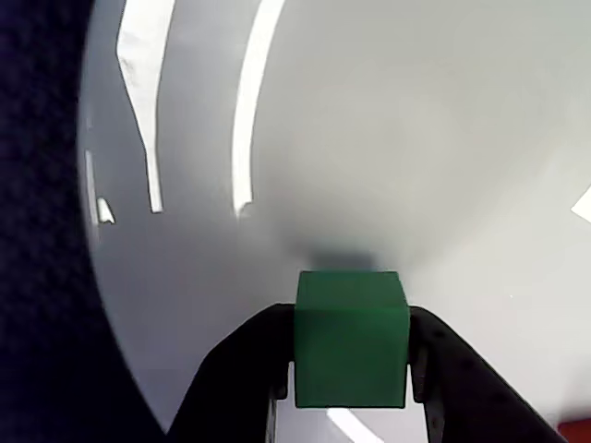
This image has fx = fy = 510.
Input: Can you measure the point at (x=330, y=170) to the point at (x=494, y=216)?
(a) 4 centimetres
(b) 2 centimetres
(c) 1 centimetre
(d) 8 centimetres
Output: (a) 4 centimetres
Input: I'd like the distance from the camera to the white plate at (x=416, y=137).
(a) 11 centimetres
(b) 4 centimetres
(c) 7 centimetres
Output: (a) 11 centimetres
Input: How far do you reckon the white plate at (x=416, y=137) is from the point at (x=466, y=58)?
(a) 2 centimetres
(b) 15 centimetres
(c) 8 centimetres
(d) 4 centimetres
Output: (a) 2 centimetres
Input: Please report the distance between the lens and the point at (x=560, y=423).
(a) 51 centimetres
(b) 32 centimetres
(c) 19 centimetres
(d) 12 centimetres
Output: (d) 12 centimetres
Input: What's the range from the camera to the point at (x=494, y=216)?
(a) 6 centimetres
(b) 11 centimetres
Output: (b) 11 centimetres
